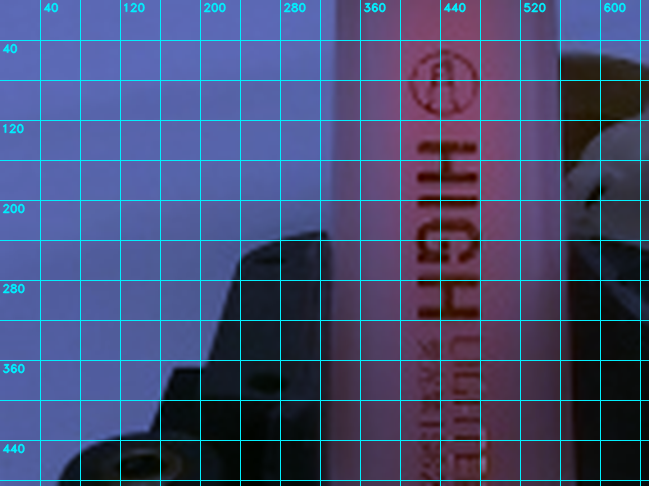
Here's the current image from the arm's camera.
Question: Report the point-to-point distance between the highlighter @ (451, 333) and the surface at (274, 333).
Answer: 0.7 in

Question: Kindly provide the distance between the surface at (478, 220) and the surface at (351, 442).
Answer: 1.0 in

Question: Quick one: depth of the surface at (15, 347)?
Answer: 9.2 in

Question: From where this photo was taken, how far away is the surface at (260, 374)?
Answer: 3.0 in

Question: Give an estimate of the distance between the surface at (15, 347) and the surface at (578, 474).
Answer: 6.7 in

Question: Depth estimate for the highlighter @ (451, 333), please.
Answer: 3.6 in

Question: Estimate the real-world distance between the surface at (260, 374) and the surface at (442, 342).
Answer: 0.9 in

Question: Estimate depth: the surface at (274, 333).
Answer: 3.2 in

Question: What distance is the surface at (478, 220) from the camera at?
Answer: 3.7 in

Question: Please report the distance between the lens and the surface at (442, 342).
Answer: 3.6 in

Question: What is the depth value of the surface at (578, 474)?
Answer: 3.7 in

